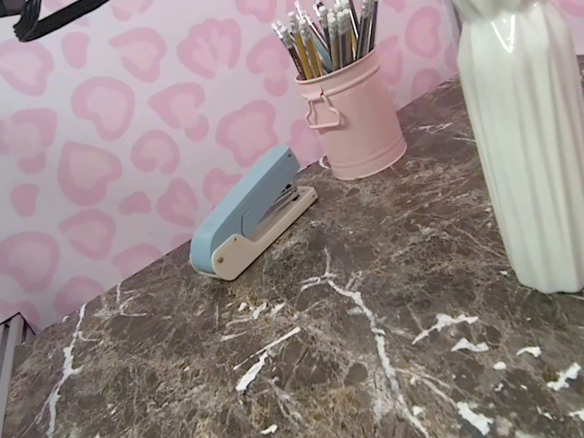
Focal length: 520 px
Hey, how wide's the blue stapler?
0.063 metres
Give an estimate of the overall length of the blue stapler.
0.142 metres
Which one is more in the foreground, the white ribbed vase or the pink pen cup?
the white ribbed vase
How far from the white ribbed vase near 516,52 is the blue stapler near 263,204?
0.310 metres
For a two-finger grasp, how wide is the pink pen cup?
0.089 metres
